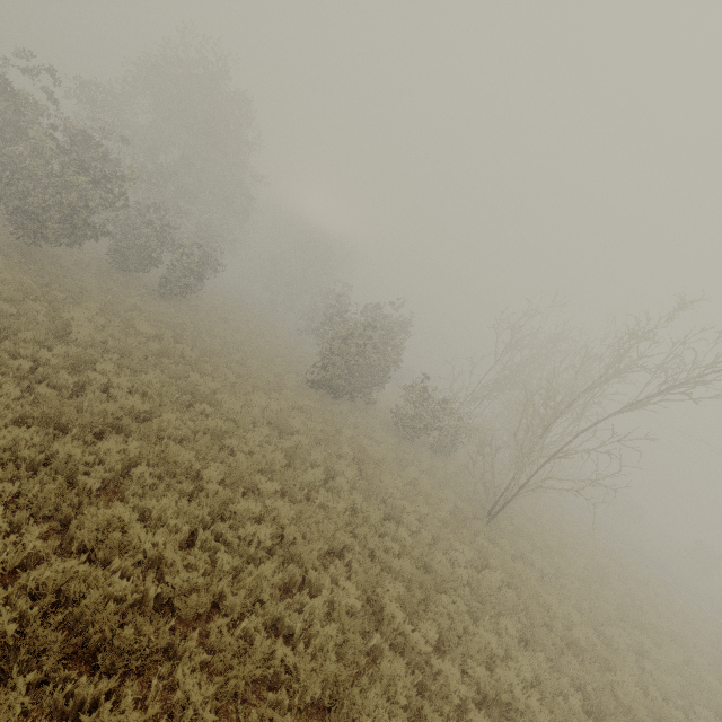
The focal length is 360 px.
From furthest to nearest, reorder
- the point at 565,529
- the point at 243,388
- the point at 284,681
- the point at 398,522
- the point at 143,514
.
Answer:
the point at 565,529 > the point at 243,388 > the point at 398,522 > the point at 143,514 > the point at 284,681

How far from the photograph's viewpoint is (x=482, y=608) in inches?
331

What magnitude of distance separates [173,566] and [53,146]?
18.5 metres

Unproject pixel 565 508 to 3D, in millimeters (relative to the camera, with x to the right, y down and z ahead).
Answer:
(14898, 10711, 26266)

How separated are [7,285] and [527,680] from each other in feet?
57.4

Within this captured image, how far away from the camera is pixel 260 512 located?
766 centimetres

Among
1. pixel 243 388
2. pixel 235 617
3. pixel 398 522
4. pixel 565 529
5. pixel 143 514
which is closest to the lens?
pixel 235 617

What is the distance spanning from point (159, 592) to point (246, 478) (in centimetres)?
392

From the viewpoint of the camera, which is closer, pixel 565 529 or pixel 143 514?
pixel 143 514

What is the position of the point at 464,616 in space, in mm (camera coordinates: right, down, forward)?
(2266, 5610, 7926)

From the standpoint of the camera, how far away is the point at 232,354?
60.1ft

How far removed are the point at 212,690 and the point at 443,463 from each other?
16858mm

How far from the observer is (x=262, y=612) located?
5586 millimetres

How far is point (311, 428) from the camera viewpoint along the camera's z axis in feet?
45.9

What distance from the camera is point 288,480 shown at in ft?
31.2

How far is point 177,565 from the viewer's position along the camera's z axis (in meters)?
5.37

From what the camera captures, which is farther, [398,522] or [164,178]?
[164,178]

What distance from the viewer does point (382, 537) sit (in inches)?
384

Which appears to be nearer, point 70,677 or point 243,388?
point 70,677

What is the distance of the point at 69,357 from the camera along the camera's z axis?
357 inches

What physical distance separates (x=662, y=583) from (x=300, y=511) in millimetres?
23415

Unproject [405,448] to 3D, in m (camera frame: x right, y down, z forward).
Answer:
(2.33, 4.58, 18.91)

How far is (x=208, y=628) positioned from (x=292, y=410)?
11237 mm
